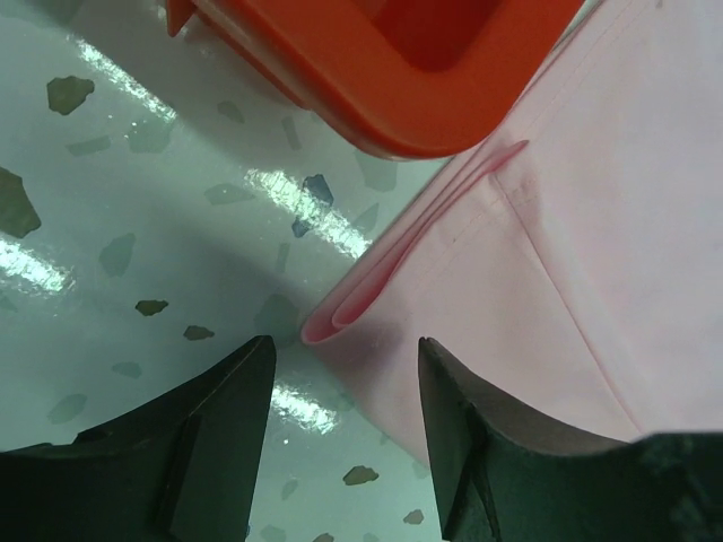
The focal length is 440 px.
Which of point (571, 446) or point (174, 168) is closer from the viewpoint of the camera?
point (571, 446)

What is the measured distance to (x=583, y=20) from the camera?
0.18 m

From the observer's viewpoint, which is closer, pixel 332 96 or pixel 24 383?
pixel 332 96

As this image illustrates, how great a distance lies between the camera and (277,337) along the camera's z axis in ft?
0.50

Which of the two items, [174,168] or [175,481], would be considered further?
[174,168]

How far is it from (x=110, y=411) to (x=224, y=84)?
0.11m

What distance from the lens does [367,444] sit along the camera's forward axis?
0.576 feet

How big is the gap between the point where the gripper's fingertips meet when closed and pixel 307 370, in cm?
2.1

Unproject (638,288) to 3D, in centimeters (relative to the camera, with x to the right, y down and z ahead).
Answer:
(13.7, 0.7, 22.2)

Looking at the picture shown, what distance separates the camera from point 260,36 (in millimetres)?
65

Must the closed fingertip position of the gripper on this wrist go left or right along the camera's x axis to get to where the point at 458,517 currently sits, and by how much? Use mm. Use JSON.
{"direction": "right", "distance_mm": 26}

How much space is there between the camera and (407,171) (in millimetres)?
161

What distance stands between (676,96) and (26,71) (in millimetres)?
255

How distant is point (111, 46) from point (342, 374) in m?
0.12

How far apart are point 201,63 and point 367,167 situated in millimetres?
60

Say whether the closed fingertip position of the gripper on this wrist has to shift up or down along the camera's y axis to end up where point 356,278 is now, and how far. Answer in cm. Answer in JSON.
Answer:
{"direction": "up", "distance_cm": 2.3}

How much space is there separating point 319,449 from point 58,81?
0.14m

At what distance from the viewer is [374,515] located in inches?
7.23

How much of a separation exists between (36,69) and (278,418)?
0.13 metres

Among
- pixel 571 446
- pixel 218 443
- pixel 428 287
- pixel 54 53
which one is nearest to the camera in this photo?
pixel 571 446

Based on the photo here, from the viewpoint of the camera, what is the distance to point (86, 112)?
0.391 feet

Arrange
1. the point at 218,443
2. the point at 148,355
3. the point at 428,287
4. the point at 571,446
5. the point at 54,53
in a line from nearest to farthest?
the point at 571,446 < the point at 218,443 < the point at 54,53 < the point at 148,355 < the point at 428,287

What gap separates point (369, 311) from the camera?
0.16 m

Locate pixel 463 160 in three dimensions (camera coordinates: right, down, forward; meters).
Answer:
(0.037, -0.044, 0.169)

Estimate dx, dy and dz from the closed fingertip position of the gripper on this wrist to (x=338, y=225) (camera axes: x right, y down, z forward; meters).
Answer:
(-0.002, -0.042, 0.005)

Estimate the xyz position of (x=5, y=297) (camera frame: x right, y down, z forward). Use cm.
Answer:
(-10.0, 0.6, 12.0)

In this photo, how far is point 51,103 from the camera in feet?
0.38
